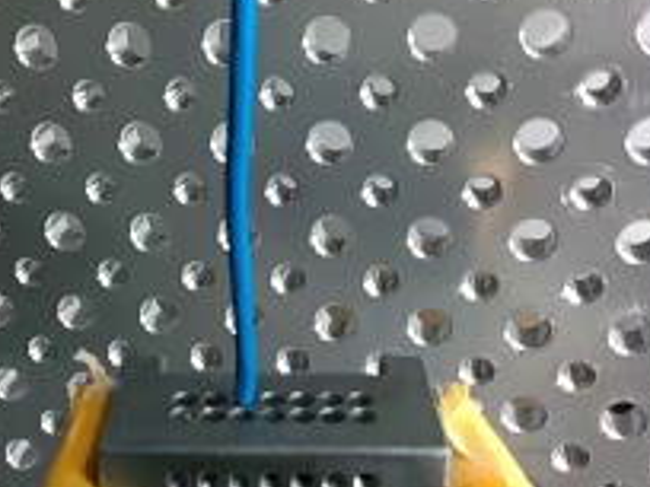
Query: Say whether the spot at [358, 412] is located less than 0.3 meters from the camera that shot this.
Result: Yes.
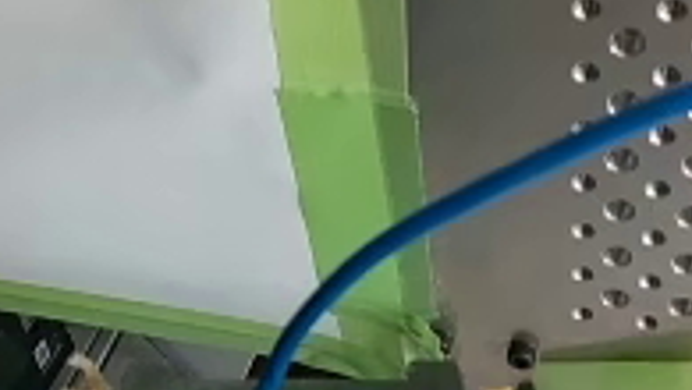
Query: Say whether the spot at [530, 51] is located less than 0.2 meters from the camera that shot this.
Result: No.
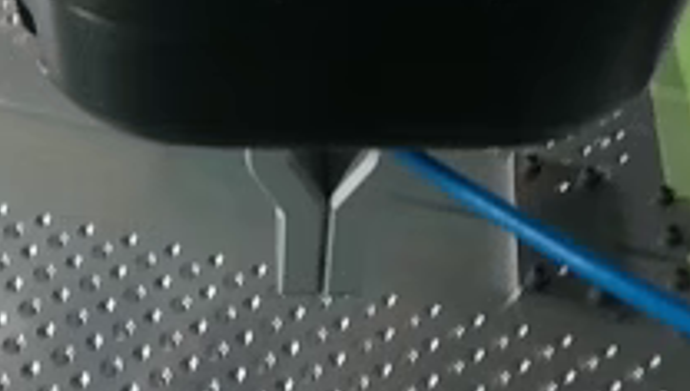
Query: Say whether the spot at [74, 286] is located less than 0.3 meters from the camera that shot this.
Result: No.
